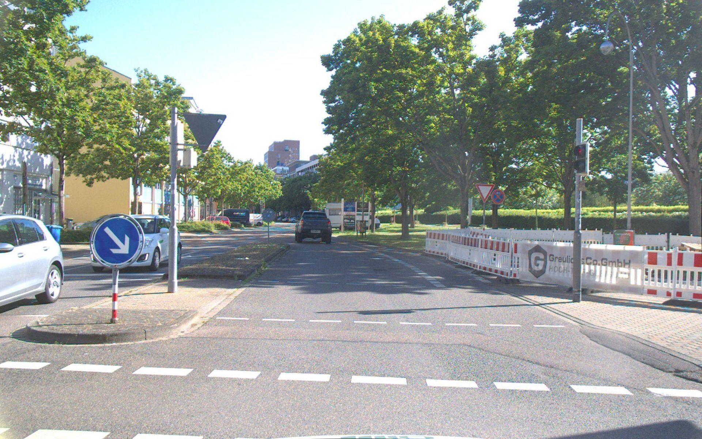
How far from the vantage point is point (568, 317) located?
9.38m

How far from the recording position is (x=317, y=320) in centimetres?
872

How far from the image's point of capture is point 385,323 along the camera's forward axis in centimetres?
866

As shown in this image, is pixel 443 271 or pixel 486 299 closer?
pixel 486 299

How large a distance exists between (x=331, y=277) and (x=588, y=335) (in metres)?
8.08

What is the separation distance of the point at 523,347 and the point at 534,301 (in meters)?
4.51

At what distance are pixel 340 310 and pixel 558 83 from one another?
52.5 ft

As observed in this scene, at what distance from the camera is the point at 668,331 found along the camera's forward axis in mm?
7941

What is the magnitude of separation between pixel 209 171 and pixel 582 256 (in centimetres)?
5271

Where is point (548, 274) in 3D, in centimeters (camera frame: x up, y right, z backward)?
(-138, 476, -1463)

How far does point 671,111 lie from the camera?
27225mm

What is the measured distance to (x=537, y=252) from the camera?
14.8 m

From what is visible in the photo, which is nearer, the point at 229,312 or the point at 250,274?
the point at 229,312

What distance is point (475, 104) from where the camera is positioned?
2737 centimetres

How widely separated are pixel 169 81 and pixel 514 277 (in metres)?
34.4

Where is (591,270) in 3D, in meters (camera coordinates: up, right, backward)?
(-1.01, 4.53, -11.42)

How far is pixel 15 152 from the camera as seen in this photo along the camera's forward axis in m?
38.5

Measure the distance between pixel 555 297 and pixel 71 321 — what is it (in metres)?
8.78

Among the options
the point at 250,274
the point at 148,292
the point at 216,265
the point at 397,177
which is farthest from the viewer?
the point at 397,177

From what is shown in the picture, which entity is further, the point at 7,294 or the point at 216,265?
the point at 216,265

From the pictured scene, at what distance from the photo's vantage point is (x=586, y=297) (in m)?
11.8

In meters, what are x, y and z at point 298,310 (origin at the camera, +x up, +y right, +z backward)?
(-1.47, -0.96, -9.70)

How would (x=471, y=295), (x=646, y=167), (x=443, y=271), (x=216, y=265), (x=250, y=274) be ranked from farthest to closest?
(x=646, y=167) > (x=443, y=271) > (x=216, y=265) > (x=250, y=274) > (x=471, y=295)
